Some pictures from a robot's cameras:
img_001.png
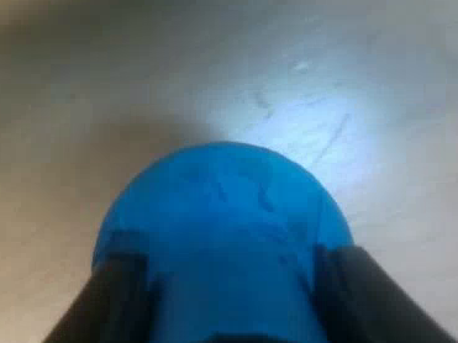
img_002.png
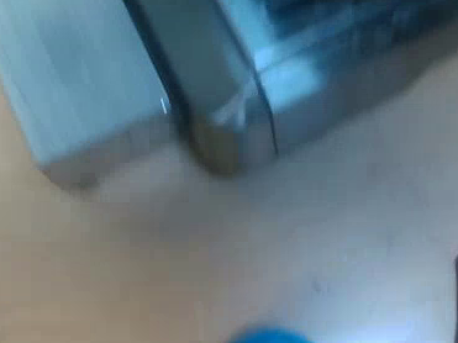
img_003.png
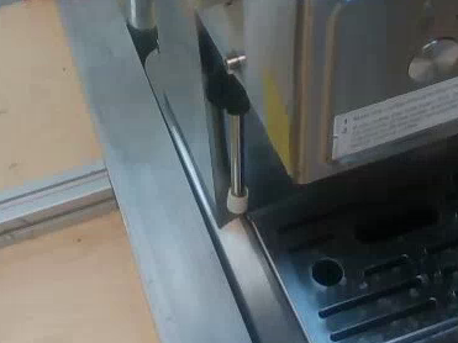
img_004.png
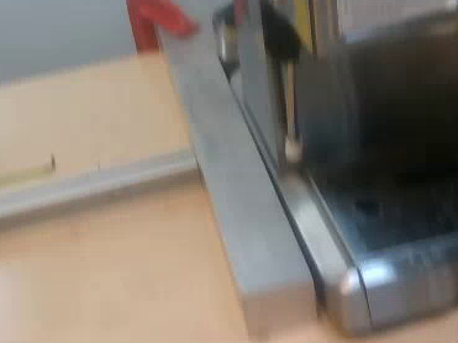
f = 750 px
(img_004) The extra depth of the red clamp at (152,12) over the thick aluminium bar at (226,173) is 21 centimeters.
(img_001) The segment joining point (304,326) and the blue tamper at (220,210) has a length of 3 centimeters.
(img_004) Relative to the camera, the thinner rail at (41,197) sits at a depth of 65 centimeters.
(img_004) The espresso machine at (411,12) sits 40 centimeters from the camera.
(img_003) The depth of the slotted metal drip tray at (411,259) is 46 centimeters.
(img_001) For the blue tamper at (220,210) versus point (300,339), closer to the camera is point (300,339).
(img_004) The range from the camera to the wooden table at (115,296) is 59 centimeters.
